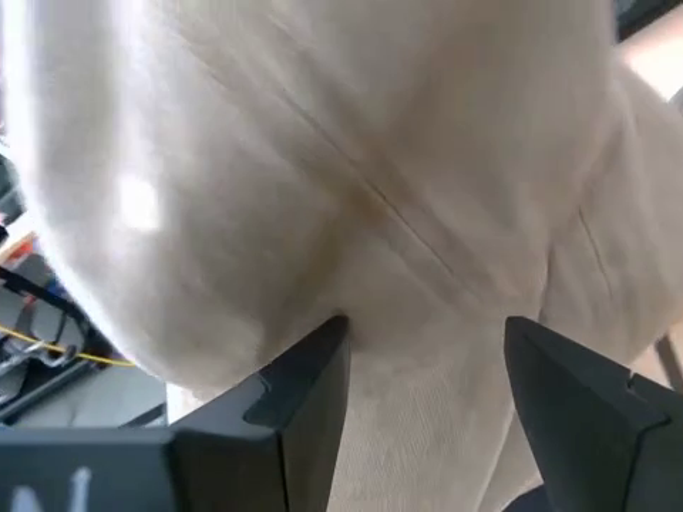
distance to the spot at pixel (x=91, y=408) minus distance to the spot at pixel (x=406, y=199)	2306 mm
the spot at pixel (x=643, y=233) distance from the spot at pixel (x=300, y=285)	102 mm
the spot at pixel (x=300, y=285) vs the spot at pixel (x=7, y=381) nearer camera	the spot at pixel (x=300, y=285)
